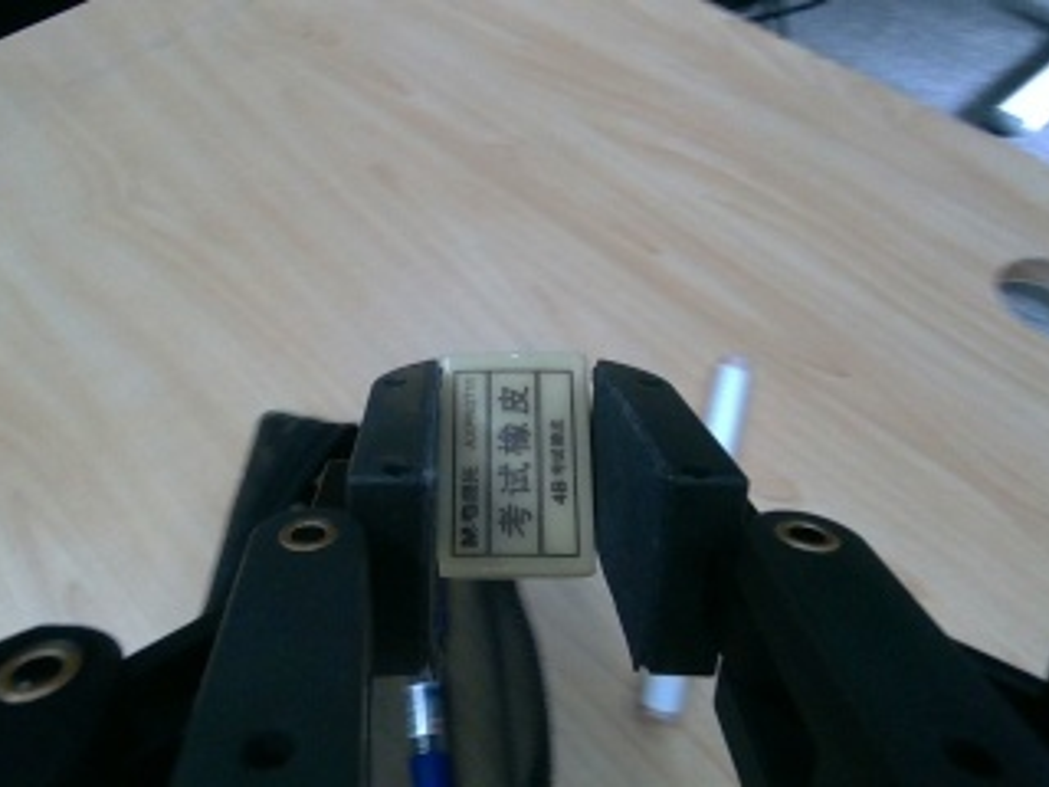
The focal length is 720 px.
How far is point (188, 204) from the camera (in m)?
0.369
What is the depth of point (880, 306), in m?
0.315
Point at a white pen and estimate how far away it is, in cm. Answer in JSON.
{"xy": [729, 398], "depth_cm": 28.1}
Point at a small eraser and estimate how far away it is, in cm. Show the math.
Location: (516, 532)
Edges: (516, 355), (516, 575)
Size in the image = 575 − 355 = 220 px
Actual size ≈ 3.1 cm
Depth = focal length × actual size / size in the image = 720 × 3.1 / 220 = 10.1 cm
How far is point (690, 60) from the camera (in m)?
0.418
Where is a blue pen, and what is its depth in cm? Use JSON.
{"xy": [424, 693], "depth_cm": 22.4}
